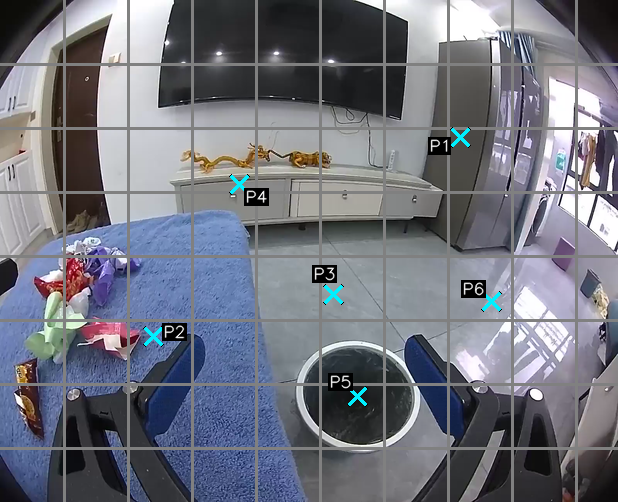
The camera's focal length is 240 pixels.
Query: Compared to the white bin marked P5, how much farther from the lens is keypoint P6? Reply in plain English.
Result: Compared with the white bin marked P5, keypoint P6 is farther from the lens by 54.0 centimetres.
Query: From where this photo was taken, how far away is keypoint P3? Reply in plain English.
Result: The distance from the camera to keypoint P3 is 104.1 centimetres.
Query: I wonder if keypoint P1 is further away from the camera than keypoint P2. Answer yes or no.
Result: Yes.
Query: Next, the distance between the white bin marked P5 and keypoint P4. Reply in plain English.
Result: Going straight from the white bin marked P5 to keypoint P4 covers 106.6 centimetres.
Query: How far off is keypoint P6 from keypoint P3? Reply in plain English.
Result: As the crow flies, keypoint P3 to keypoint P6 is 97.9 centimetres.
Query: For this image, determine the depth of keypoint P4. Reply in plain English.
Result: The range from the camera to keypoint P4 is 112.5 centimetres.
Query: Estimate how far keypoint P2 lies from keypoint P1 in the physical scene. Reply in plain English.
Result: Between keypoint P1 and keypoint P2, the distance is 195.9 centimetres.
